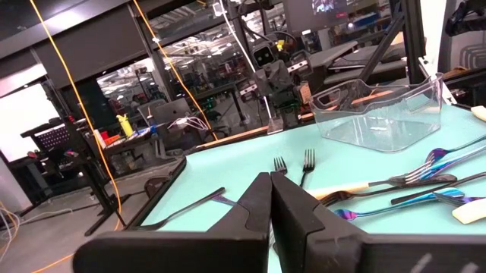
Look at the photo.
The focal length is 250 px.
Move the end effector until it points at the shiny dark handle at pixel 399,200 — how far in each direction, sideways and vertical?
Right by 20.0 centimeters and down by 13.8 centimeters
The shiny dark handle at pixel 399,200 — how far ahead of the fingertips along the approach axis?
18.9 centimeters
